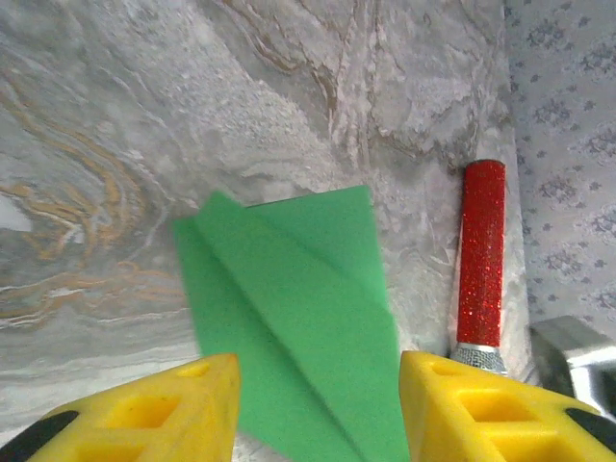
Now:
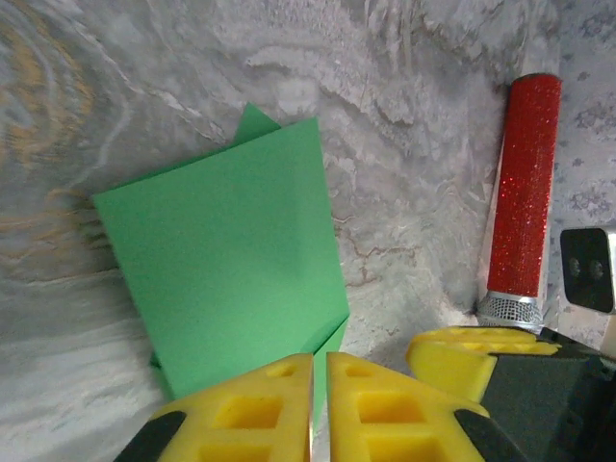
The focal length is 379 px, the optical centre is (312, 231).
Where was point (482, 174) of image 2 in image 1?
[444, 241]
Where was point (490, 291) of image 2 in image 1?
[459, 342]
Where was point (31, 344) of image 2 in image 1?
[98, 359]
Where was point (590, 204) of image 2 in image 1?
[563, 264]
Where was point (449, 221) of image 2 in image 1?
[414, 281]
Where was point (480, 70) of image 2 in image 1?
[434, 160]
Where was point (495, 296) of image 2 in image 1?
[462, 347]
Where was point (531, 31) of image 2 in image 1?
[482, 124]
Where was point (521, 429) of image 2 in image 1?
hidden
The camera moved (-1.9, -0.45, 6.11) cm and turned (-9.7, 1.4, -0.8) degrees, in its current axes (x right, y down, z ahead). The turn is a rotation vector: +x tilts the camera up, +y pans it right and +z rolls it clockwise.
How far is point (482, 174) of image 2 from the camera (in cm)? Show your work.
Same point in image 1: (444, 241)
Lens distortion: small
With the camera's turn undone = (444, 241) rotated by (9.7, -1.4, 0.8) degrees = (435, 178)
Shift in x = 435 - 482 = -47 px
Pixels from centre = 435 - 312 = 123 px
Depth = (focal length * move right - pixels from centre * move ahead) / shift = (379 * (-1.9) - 123 * 6.11) / (-47) = (-720.1 - 751.53) / (-47) = -1471.63 / (-47) = 31.3 cm
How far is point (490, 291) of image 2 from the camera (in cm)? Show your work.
Same point in image 1: (459, 342)
Lens distortion: small
With the camera's turn undone = (459, 342) rotated by (9.7, -1.4, 0.8) degrees = (443, 276)
Shift in x = 443 - 490 = -47 px
Pixels from centre = 443 - 312 = 131 px
Depth = (focal length * move right - pixels from centre * move ahead) / shift = (379 * (-1.9) - 131 * 6.11) / (-47) = (-720.1 - 800.41) / (-47) = -1520.51 / (-47) = 32.4 cm
